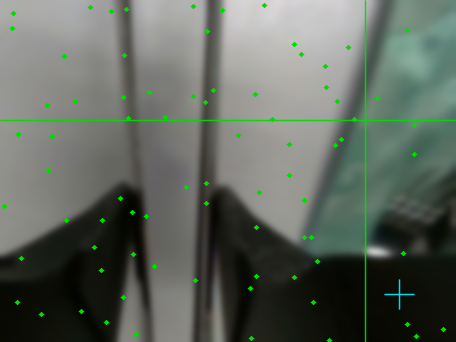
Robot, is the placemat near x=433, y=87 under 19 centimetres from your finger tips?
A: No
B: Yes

B

